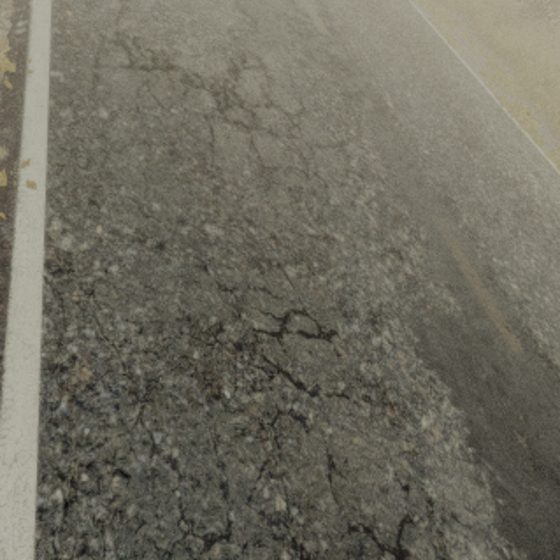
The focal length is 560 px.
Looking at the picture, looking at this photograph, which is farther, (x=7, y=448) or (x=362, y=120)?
(x=362, y=120)

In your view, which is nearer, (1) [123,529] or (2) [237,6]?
(1) [123,529]

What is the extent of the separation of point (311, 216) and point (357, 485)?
6.94 feet

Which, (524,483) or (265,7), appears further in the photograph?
(265,7)

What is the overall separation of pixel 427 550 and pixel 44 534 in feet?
6.28

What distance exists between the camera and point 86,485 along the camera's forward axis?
8.78ft

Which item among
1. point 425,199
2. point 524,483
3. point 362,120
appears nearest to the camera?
point 524,483

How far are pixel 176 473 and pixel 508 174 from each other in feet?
19.3

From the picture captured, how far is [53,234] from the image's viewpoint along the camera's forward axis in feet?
11.3

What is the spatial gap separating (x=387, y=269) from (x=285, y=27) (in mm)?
4059

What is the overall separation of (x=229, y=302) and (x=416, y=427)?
1.40 metres

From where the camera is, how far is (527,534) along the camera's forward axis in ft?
11.6

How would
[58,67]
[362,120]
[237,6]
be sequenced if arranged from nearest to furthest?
[58,67] → [362,120] → [237,6]

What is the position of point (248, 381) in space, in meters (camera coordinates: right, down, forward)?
(-0.18, 0.56, 3.36)

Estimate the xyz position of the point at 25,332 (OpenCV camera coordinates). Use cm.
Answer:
(-134, 25, 299)

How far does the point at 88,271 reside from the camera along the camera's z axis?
11.1ft

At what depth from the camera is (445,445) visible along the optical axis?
369 centimetres

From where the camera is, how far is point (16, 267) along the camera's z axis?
10.5 feet

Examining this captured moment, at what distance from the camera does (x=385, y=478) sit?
11.0ft

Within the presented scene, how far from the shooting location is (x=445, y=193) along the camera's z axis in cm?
587

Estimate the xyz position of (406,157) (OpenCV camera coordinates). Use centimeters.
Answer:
(138, -137, 602)

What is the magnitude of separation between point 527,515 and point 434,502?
681mm

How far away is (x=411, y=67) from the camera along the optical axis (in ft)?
26.7
